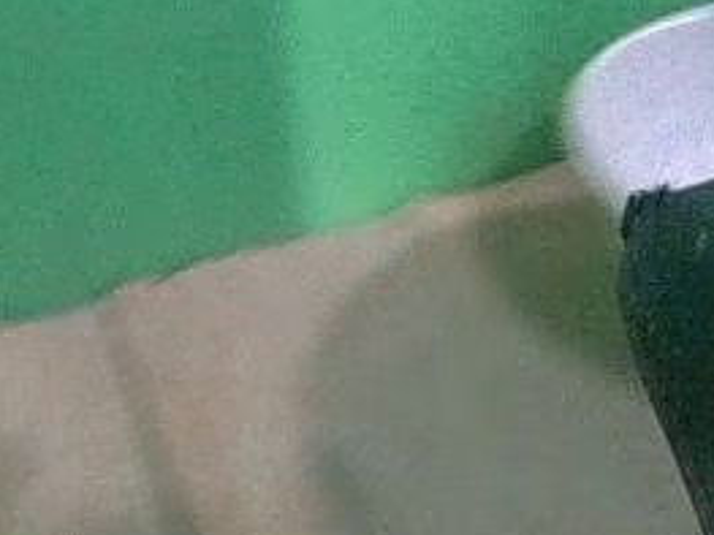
Query: Depth reading at the spot at (261, 484)? Round it. Don't use digits.
Result: eleven inches
Query: How far from the spot at (354, 25) is the spot at (213, 291)? Round it. Don't use digits.
Result: four inches
Query: The spot at (213, 291) — depth? Round it. Don't use digits.
Result: thirteen inches
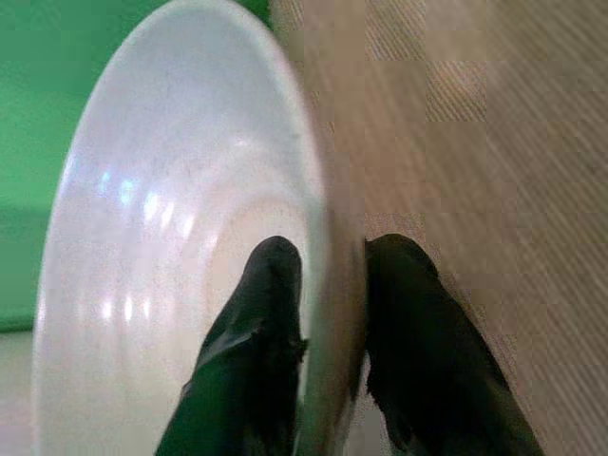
Query: Depth reading at the spot at (425, 218)? Round it. Don't use digits.
Result: four inches
Query: How far from the spot at (56, 297) is the spot at (86, 173)? Round it. Don't use digits.
Result: two inches
Query: The spot at (44, 397) — depth? Round it. Don't use digits.
Result: six inches
